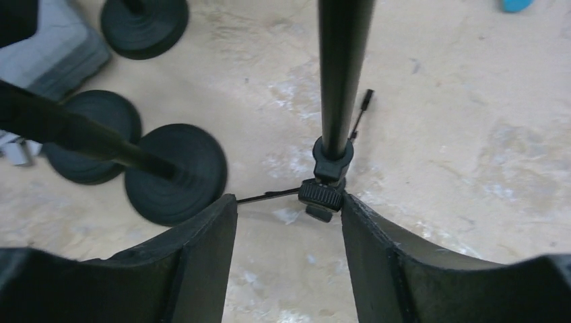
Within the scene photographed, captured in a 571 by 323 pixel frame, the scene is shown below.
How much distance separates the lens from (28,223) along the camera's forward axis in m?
0.318

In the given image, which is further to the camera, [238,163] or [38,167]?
[38,167]

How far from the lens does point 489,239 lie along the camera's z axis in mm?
266

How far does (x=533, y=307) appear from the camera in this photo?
35mm

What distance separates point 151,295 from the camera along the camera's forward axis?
0.208 ft

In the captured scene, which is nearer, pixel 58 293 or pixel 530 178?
pixel 58 293

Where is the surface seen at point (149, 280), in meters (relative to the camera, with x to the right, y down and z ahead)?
(-0.030, 0.025, 0.062)

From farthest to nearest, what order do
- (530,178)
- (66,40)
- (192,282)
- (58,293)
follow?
(66,40)
(530,178)
(192,282)
(58,293)

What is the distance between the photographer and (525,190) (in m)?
0.272

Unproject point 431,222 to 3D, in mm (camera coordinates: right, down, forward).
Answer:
(133, 54, 275)

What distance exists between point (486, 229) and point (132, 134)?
0.369 meters

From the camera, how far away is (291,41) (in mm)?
334

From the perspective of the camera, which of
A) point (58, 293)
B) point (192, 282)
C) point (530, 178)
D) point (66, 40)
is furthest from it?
point (66, 40)

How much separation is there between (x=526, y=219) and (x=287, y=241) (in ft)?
0.731

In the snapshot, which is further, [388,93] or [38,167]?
[38,167]

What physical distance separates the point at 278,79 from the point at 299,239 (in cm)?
17.5

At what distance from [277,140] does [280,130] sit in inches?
0.46

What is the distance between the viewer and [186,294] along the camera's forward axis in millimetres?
80

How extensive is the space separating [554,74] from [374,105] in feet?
0.601

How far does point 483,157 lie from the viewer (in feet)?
0.930

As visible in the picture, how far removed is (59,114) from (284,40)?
242 mm

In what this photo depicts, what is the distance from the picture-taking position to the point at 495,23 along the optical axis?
0.313 m

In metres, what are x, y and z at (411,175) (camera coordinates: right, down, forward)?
(0.118, 0.010, 0.287)
